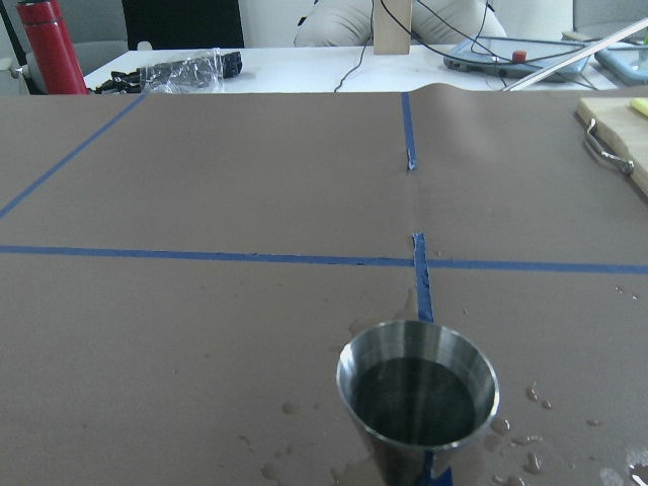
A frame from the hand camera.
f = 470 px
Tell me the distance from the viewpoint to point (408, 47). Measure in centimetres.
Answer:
121.8 cm.
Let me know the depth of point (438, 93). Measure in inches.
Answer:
26.1 in.
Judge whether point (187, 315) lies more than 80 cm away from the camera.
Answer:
No.
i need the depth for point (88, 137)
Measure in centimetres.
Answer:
60.8 cm.
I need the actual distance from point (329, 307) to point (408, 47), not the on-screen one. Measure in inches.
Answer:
42.0 in.
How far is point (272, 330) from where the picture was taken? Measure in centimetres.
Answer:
31.9 cm.
